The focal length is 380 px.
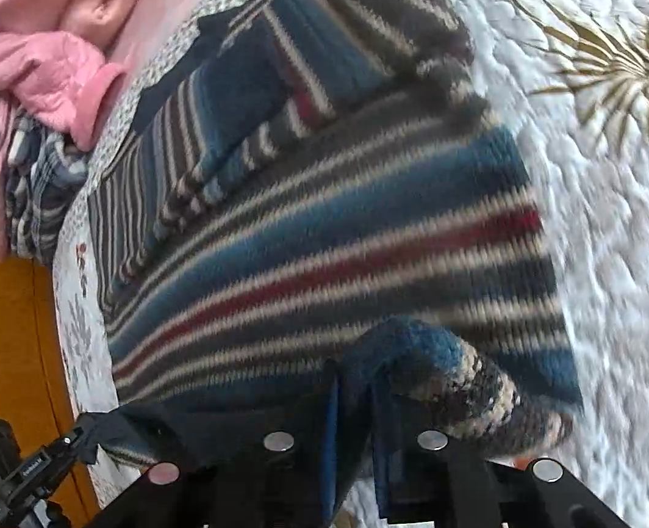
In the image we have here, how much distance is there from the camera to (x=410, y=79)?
18.6cm

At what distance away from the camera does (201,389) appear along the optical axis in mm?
305

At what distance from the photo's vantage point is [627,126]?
12.6cm

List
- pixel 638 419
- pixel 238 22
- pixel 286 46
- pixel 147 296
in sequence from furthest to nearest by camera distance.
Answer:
pixel 147 296 > pixel 238 22 > pixel 286 46 > pixel 638 419

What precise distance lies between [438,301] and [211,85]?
0.26 metres

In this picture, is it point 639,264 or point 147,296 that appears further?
point 147,296

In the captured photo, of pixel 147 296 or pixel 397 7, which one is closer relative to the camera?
pixel 397 7

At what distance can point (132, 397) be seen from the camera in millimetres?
406

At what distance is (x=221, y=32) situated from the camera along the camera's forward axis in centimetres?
31.6

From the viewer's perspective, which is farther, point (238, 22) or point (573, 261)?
point (238, 22)

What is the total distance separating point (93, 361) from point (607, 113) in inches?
27.55

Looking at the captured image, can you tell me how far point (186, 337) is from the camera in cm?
31.9

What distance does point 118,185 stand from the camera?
423mm

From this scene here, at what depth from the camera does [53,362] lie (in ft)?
4.67

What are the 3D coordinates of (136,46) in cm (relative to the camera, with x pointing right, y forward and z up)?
(-33.1, 50.5, 37.1)

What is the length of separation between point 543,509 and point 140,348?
1.378 ft

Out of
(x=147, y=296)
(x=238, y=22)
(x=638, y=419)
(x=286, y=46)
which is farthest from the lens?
(x=147, y=296)

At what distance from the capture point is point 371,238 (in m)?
0.21

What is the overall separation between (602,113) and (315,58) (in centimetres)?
18.3

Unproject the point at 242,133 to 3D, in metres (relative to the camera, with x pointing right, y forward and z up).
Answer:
(-0.063, 0.267, 0.098)

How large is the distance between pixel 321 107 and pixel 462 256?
128 mm

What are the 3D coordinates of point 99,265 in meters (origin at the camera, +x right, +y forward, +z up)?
(-0.321, 0.463, -0.001)

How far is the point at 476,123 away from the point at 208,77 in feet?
0.80
